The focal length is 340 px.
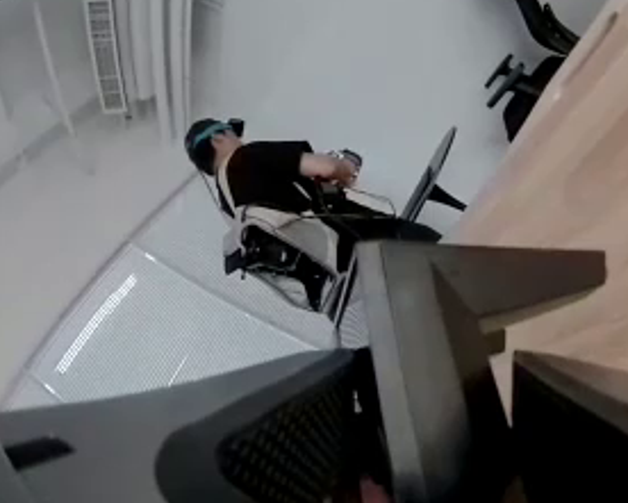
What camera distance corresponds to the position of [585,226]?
6.87 inches

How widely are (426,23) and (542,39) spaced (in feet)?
2.305

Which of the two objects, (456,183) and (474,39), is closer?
(474,39)

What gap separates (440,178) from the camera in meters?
2.264

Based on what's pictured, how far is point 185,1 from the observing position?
199.8cm

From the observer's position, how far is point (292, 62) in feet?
7.344

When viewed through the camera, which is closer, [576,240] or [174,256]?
[576,240]

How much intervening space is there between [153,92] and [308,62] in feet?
3.912

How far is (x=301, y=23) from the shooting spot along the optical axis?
6.543 feet

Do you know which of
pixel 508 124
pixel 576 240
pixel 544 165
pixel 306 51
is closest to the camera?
pixel 576 240

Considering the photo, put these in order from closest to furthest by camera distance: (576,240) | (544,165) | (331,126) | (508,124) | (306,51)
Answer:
(576,240) < (544,165) < (508,124) < (306,51) < (331,126)

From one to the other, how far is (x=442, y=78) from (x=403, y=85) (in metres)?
0.260

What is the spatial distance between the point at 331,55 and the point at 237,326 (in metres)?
1.841

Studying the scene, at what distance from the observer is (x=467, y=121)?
73.50 inches

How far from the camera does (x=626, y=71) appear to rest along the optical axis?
0.541 feet

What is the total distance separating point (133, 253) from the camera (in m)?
2.430

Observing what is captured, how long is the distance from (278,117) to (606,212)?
8.953ft

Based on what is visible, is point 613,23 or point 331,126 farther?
point 331,126

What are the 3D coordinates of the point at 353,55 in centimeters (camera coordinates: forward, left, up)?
(196.5, -19.6, 122.6)

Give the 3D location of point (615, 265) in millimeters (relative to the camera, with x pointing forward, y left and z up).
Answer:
(136, -153, -14)

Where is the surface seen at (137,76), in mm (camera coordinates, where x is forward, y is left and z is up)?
(2249, 1301, 1142)

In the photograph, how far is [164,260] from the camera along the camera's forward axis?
8.026 ft

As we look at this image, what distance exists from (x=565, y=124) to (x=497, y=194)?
14.8 cm
